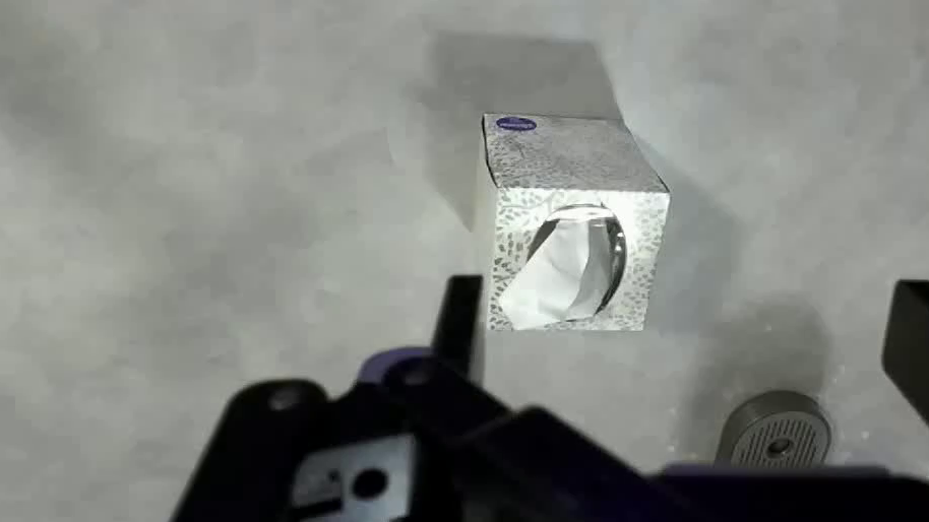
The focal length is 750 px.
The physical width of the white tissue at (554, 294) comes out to 3.1 inches.
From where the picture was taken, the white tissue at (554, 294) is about 18.3 inches away.
